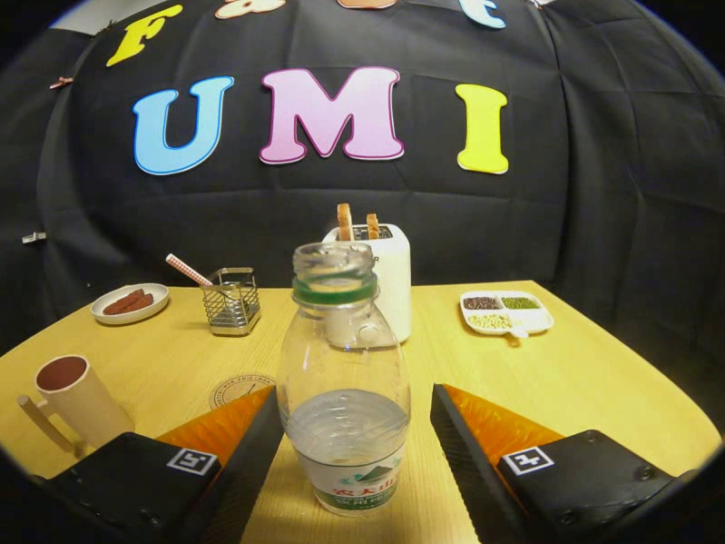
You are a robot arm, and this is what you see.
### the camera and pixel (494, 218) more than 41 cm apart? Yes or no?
yes

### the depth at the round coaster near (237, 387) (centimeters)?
Maybe 29.2 cm.

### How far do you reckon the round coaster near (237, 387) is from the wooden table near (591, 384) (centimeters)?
Roughly 43.0 cm in a straight line.

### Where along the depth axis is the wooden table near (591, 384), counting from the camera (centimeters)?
The depth is 26.5 cm.

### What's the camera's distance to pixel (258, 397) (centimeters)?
Roughly 12.7 cm.

